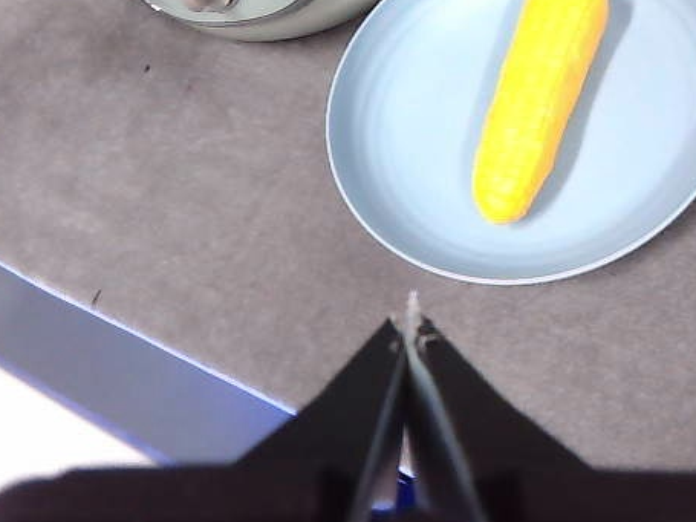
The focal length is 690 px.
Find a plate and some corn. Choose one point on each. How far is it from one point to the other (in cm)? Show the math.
Plate: at (652, 121), depth ≈ 32.8 cm
Corn: at (565, 11), depth ≈ 32.6 cm
Offset in the image plane ≈ 6.7 cm
Depth offset = 32.8 − 32.6 = 0.2 cm
Straight-line distance = √(offset in the image plane² + depth offset²) = √(6.7² + 0.2²) = 6.7 cm
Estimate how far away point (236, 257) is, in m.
0.378
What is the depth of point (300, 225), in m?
0.374
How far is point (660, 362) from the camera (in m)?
0.288
